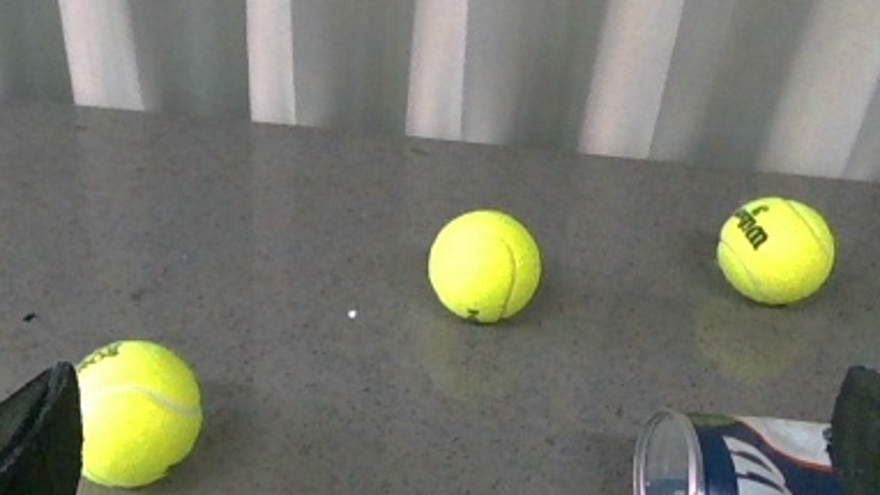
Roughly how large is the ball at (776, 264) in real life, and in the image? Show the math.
True size ≈ 6.6 cm
Endpoints: (776, 199), (776, 305)
Apparent size = 305 − 199 = 106 px
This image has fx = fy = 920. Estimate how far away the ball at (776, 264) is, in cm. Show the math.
Depth = focal length × true size / apparent size = 920 × 6.6 / 106 = 57.3 cm
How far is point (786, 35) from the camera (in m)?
0.702
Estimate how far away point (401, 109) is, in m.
0.761
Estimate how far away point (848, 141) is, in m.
0.715
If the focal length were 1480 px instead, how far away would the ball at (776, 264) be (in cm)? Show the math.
Depth = focal length × true size / apparent size = 1480 × 6.6 / 106 = 92.2 cm
